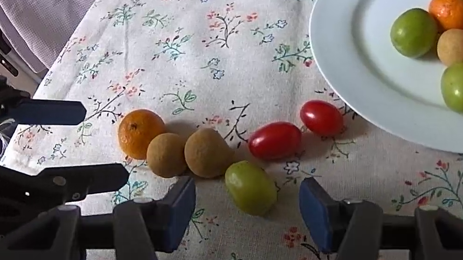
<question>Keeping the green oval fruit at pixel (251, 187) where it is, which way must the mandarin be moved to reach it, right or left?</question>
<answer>right</answer>
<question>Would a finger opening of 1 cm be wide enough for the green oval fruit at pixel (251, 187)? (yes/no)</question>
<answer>no</answer>
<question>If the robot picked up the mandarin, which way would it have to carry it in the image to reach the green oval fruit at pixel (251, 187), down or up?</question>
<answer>down</answer>
